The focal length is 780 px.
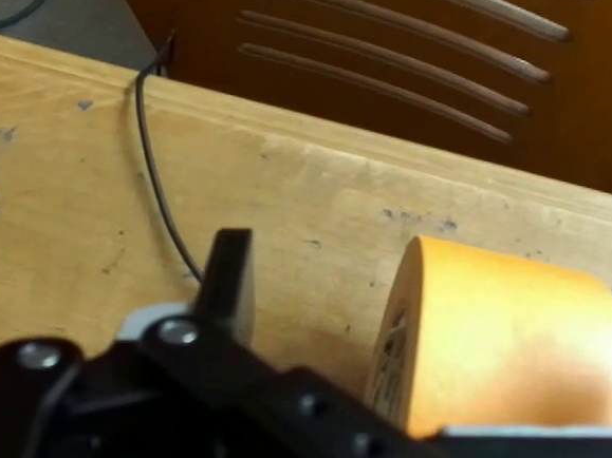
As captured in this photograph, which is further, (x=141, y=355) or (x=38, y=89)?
(x=38, y=89)

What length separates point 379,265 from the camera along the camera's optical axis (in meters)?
0.286

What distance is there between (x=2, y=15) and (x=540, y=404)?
3.568 feet

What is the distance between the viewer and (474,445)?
0.315ft

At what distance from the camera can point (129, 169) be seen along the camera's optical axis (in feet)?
0.954

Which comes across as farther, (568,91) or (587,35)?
(568,91)

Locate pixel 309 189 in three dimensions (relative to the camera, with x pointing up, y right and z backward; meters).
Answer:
(0.015, 0.001, -0.290)

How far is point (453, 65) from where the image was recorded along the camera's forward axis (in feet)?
1.577

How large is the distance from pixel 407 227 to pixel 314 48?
0.263 meters

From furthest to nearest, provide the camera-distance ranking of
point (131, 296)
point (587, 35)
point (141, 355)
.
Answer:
1. point (587, 35)
2. point (131, 296)
3. point (141, 355)

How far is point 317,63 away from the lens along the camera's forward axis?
53.4 cm

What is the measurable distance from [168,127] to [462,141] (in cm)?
31.0

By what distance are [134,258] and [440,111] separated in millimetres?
305

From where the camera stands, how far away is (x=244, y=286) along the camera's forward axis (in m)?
0.142

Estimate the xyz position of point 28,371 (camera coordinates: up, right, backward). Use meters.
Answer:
(-0.019, -0.037, -0.105)

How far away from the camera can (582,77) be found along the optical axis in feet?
1.430

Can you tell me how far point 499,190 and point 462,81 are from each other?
217mm

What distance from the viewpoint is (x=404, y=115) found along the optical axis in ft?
1.830

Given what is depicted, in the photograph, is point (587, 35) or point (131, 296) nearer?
point (131, 296)

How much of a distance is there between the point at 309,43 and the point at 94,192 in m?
0.264

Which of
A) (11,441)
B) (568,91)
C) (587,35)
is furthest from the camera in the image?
(568,91)

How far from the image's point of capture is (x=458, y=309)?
0.182 metres

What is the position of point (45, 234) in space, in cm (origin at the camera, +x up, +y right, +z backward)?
(-0.2, -9.5, -28.7)
